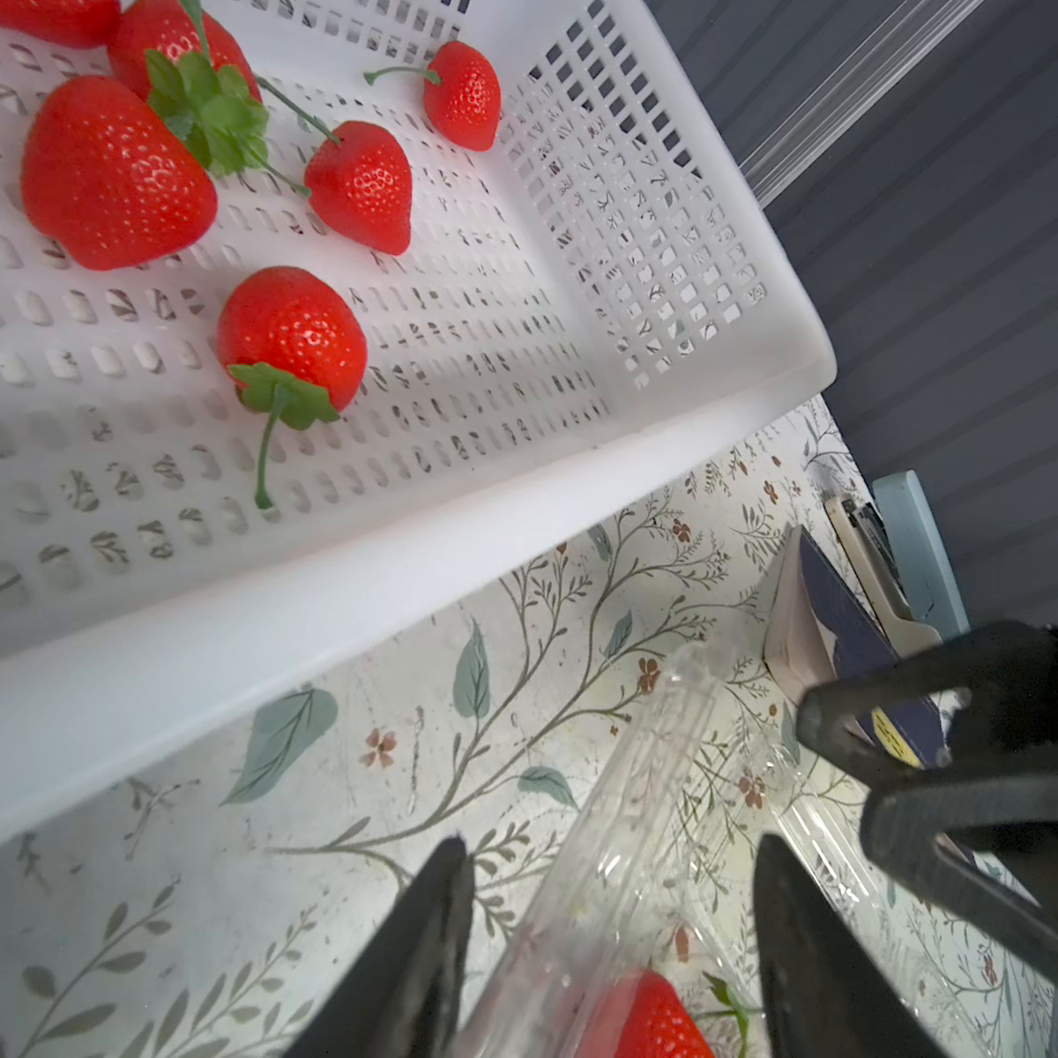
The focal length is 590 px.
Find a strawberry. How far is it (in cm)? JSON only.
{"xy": [117, 192], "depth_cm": 14.5}
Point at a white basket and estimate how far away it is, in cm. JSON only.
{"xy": [40, 597], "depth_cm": 13.4}
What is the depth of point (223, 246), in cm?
19.9
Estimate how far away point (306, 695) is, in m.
0.165
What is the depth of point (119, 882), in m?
0.125
